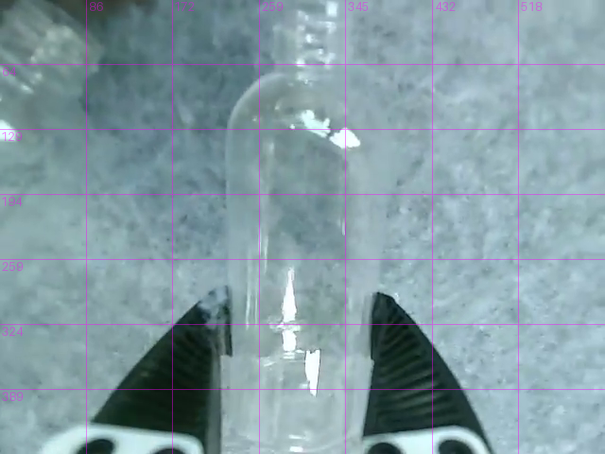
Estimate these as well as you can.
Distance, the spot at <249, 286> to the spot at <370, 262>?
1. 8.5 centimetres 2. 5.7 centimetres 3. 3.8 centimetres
3
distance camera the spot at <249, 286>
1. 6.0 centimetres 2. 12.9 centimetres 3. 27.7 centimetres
2
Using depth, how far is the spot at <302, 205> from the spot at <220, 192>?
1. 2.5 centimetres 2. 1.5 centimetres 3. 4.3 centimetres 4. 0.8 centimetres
1
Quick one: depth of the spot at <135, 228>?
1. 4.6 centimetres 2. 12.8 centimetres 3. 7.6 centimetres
2
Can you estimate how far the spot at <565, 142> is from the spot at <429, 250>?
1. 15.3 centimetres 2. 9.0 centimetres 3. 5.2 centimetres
3
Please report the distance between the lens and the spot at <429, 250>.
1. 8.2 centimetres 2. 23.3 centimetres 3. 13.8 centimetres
3
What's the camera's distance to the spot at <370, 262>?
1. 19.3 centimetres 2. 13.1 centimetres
2
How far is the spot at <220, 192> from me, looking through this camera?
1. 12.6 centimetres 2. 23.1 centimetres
1
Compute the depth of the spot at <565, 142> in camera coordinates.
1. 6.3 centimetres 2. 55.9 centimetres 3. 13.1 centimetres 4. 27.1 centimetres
3
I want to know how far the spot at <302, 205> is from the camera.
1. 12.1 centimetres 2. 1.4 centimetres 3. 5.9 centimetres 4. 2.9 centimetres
1
